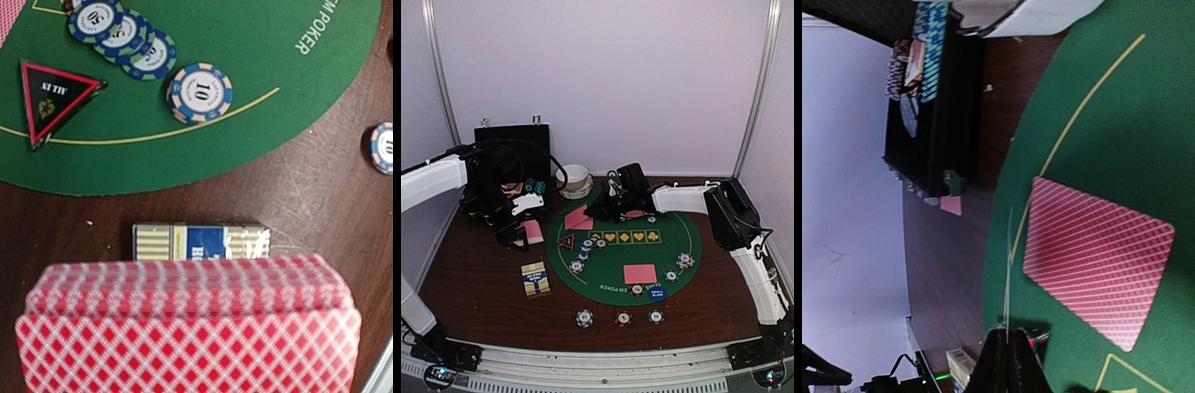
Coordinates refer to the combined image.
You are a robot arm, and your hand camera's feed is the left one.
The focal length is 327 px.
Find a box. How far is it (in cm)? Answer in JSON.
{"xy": [203, 241], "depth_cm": 21.0}
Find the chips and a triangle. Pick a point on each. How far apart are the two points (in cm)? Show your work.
Chips: at (200, 92), depth ≈ 20.1 cm
Triangle: at (54, 96), depth ≈ 19.6 cm
Gap across the image ≈ 9.7 cm
Depth gap = 20.1 - 19.6 = 0.5 cm
Straight-line distance = sqrt(gap across the image^2 + depth gap^2) = sqrt(9.7^2 + 0.5^2) = 9.7 cm
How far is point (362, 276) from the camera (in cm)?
24.7
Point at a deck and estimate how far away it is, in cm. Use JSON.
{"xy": [188, 364], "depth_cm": 5.1}
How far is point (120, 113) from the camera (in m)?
0.21
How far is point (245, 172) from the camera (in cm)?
22.7
